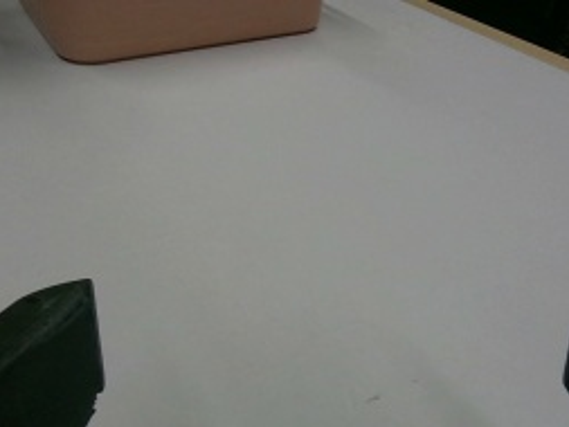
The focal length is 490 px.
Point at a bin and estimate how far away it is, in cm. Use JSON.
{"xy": [176, 23], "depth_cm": 39.1}
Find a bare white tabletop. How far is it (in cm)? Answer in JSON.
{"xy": [345, 225], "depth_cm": 25.8}
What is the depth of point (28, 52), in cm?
39.2
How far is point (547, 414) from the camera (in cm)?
18.3
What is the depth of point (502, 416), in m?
0.18
